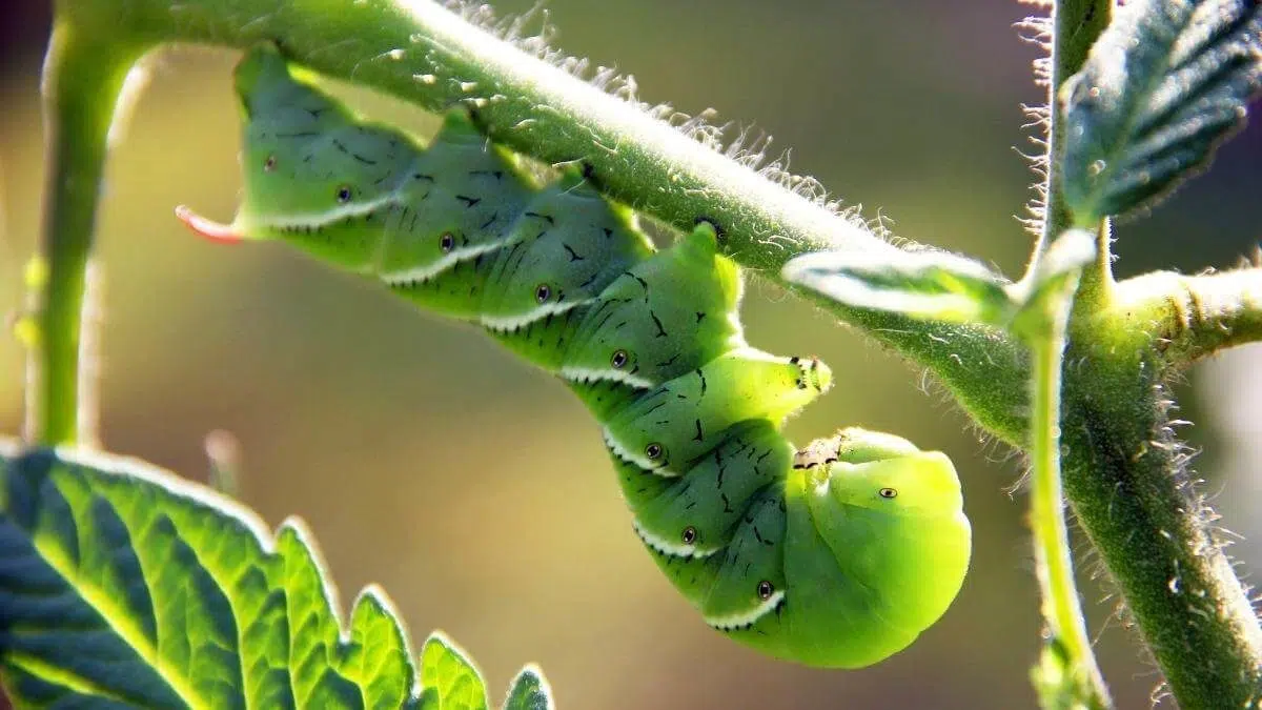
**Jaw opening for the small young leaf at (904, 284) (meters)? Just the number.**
0.004

